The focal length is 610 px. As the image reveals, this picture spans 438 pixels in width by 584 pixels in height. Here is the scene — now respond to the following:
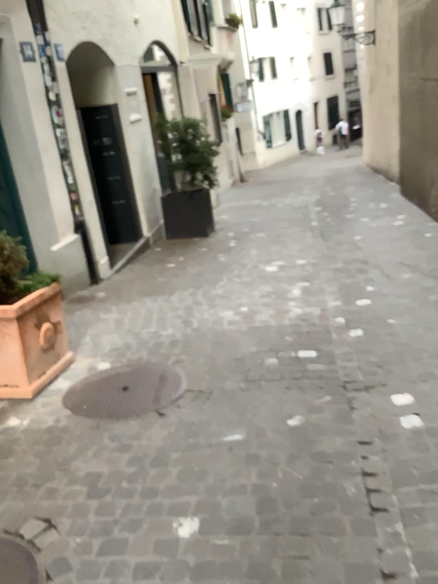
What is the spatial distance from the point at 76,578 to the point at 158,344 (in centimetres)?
221

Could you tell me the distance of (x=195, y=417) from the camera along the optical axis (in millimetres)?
3077

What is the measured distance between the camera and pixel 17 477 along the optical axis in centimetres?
272

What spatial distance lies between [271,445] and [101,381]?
4.31 ft

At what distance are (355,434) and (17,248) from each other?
7.52ft

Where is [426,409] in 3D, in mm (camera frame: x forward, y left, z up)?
(2844, -973, -551)

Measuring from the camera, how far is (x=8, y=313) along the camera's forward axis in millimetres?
3425

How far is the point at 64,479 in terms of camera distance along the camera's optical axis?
265 cm

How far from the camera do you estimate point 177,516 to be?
90.8 inches

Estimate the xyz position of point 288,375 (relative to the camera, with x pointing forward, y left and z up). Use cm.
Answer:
(346, -39, -48)

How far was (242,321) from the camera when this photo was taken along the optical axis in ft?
14.6

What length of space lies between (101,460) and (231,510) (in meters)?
0.75

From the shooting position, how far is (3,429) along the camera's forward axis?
125 inches

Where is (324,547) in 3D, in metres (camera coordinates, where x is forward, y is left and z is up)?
(2.06, -0.36, -0.87)

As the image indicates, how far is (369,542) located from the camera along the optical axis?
6.78ft

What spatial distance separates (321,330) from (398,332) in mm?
511

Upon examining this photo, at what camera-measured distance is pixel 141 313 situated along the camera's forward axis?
4.87 m
